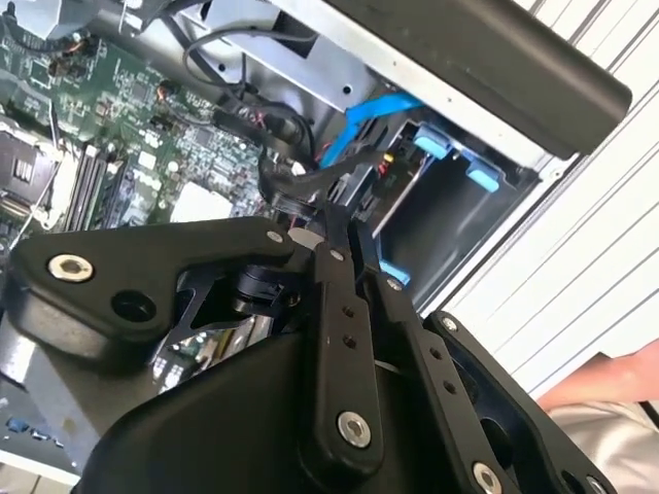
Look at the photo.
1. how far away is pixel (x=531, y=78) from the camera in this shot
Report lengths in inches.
6.5 inches
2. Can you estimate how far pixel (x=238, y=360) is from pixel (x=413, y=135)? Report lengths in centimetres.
15.8 centimetres
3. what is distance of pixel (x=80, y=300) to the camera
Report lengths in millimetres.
65 millimetres
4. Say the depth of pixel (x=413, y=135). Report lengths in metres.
0.202 metres
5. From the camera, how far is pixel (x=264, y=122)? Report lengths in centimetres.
33.3 centimetres
